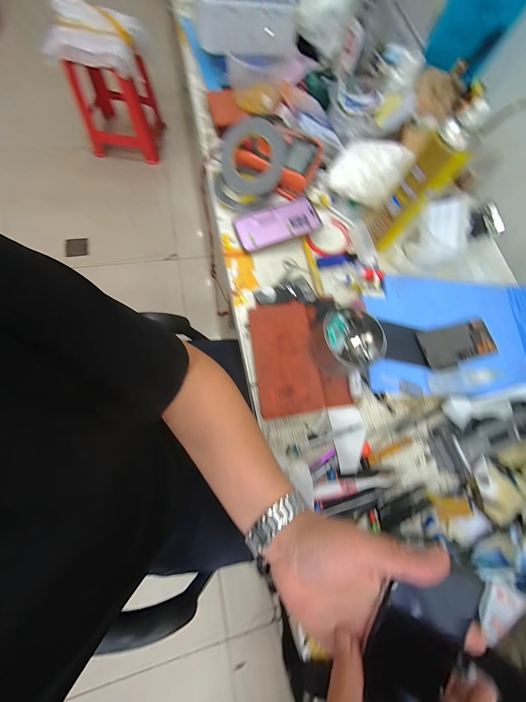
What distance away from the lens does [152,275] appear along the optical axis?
1.29 m

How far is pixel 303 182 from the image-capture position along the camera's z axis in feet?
1.64

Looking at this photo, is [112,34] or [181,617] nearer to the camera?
[181,617]

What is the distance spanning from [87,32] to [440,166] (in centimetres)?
175.1

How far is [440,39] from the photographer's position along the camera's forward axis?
1.847ft

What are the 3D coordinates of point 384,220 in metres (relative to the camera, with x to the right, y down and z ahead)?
(0.222, -0.237, 0.443)

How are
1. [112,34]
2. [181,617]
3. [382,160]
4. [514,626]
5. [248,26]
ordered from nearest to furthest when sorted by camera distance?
[514,626], [181,617], [382,160], [248,26], [112,34]

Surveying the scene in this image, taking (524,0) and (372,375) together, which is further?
(524,0)

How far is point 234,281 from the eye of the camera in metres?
0.45

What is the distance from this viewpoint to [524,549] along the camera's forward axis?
364 millimetres

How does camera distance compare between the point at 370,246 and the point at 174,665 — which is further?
the point at 174,665

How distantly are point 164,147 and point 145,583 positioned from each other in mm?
2120

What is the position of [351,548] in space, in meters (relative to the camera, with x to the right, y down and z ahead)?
(0.070, 0.157, 0.193)

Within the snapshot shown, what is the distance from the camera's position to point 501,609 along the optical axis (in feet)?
1.06

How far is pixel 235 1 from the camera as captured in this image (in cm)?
52.8

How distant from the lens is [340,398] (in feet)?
1.30

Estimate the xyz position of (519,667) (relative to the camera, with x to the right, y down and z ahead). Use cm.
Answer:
(31.3, 38.6, 29.6)

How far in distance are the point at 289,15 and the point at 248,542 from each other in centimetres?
103.5

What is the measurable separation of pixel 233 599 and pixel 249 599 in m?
0.06

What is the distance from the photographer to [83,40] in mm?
1096

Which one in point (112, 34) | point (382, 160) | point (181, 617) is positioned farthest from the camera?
point (112, 34)

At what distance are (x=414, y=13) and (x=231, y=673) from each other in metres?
2.03

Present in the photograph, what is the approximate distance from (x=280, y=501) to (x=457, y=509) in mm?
327
